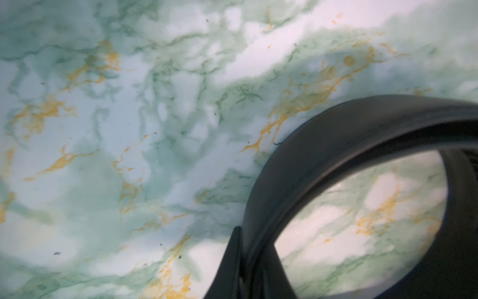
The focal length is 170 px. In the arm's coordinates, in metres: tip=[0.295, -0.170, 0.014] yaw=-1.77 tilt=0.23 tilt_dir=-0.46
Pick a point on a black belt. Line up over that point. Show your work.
Black belt: pixel (445, 272)
Going straight down, the gripper lands at: (247, 235)
Offset right in the picture: about 0.129 m
Offset up in the picture: about -0.033 m
Picture right, in the arm's axes = (cos(yaw), sin(yaw)) = (cos(-1.77), sin(-1.77)) = (-0.198, -0.980)
Picture up, in the arm's axes = (-sin(yaw), cos(yaw)) = (0.980, -0.198)
Move = offset right * picture right + offset up * picture up = 0.129 * (-0.198, -0.980) + (-0.033) * (0.980, -0.198) = (-0.058, -0.120) m
New position = tip + move = (0.295, -0.170) + (-0.058, -0.120) = (0.237, -0.290) m
Distance to move = sqrt((-0.058)^2 + (-0.120)^2) = 0.133 m
Already lined up (within 0.02 m)? 0.133 >= 0.02, so no
